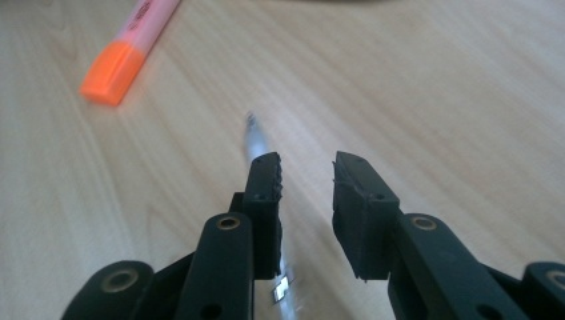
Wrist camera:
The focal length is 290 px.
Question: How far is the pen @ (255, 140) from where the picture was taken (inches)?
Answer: 6.3in.

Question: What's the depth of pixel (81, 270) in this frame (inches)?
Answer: 5.4in.

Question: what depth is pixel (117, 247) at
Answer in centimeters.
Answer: 14.1cm.

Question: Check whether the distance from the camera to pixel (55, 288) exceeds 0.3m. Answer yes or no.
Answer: No.

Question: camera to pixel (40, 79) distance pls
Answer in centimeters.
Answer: 20.1cm.

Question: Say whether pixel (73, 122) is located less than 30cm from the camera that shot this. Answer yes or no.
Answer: Yes.

